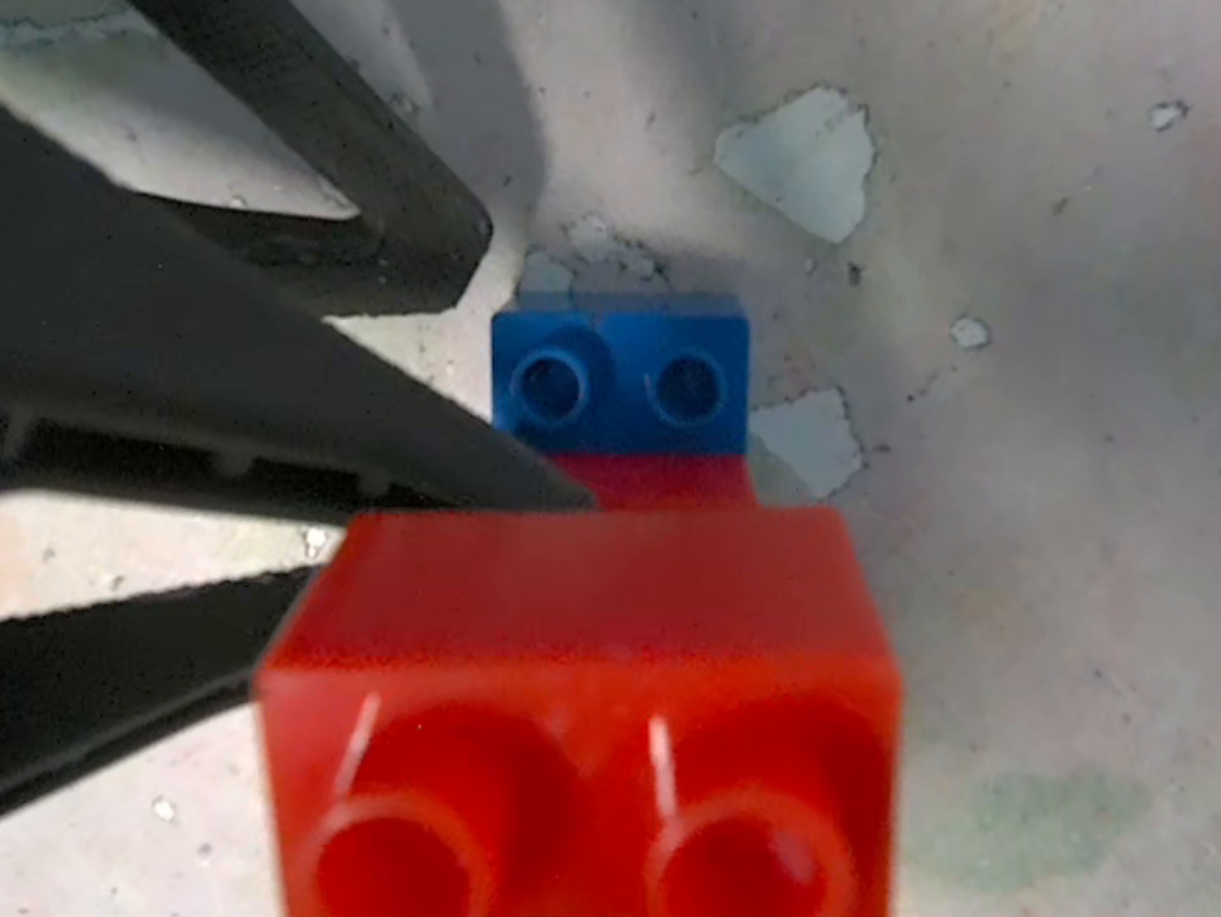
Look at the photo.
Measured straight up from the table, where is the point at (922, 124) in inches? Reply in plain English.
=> Its height is 0.0 in.
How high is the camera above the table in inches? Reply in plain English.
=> The camera is at 6.1 in.
